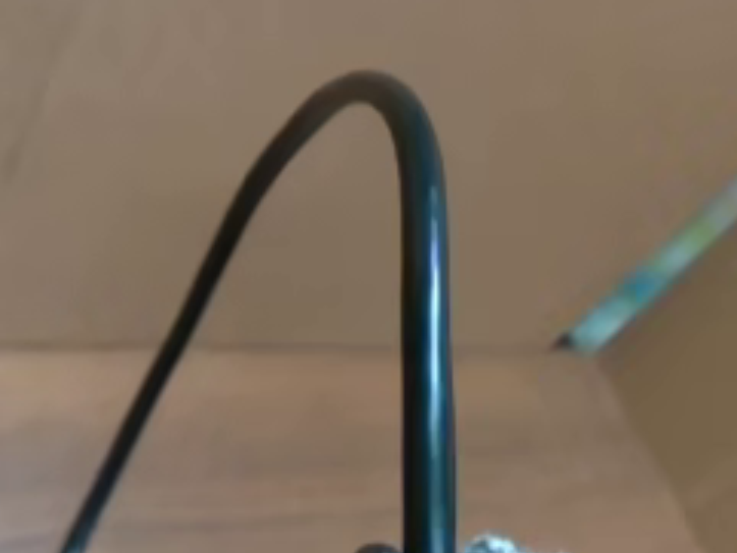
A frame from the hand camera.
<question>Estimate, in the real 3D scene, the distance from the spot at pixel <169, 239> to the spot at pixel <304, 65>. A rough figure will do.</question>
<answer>around 7 in</answer>
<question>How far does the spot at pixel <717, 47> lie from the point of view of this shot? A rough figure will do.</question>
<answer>around 32 in</answer>
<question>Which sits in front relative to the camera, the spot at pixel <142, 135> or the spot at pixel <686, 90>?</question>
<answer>the spot at pixel <142, 135></answer>
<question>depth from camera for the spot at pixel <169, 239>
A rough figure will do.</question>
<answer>around 30 in</answer>
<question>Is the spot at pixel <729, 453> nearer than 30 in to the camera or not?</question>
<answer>no</answer>
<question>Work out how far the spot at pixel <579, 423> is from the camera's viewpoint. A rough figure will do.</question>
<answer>around 43 in</answer>
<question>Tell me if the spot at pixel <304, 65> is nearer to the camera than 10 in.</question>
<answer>no</answer>
